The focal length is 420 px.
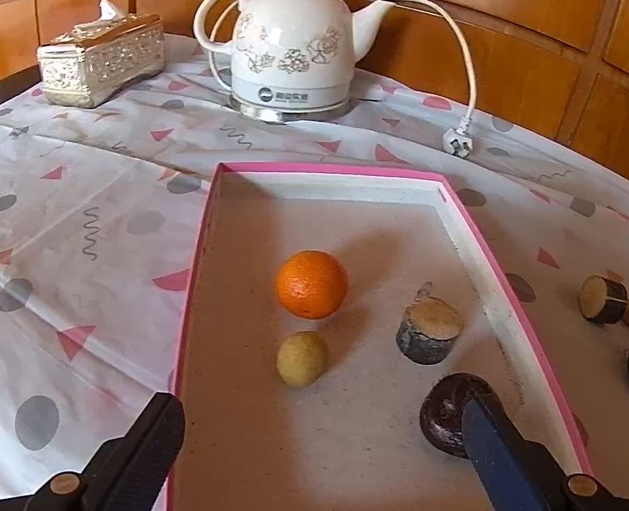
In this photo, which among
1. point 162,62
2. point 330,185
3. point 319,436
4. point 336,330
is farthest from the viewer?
point 162,62

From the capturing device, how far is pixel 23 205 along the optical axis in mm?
312

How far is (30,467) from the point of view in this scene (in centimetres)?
15.6

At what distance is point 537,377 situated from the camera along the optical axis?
0.657ft

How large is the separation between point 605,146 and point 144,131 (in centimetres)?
58.2

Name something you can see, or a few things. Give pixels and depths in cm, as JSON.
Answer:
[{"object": "dark round fruit", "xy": [452, 412], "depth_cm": 17.7}, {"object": "white kettle", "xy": [289, 42], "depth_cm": 40.8}, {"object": "small yellow fruit", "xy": [302, 359], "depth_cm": 19.6}, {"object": "tissue box", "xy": [100, 60], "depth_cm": 46.5}, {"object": "pink-rimmed tray", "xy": [497, 282], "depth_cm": 25.1}]

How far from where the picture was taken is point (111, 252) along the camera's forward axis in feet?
0.90

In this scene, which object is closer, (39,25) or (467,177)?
(467,177)

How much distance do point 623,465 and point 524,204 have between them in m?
0.27

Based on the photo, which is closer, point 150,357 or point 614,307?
point 150,357

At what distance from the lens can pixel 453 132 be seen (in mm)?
433

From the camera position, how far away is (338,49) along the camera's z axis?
0.43 meters

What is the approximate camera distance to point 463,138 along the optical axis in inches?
16.98

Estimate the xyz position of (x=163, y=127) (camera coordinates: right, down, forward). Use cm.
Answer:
(-16.8, -14.4, 43.1)

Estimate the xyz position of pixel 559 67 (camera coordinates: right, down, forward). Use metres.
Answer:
(0.313, -0.249, 0.432)

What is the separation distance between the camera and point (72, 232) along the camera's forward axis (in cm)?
28.8

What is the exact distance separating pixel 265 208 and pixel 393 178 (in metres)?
0.11

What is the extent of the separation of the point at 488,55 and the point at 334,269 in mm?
422
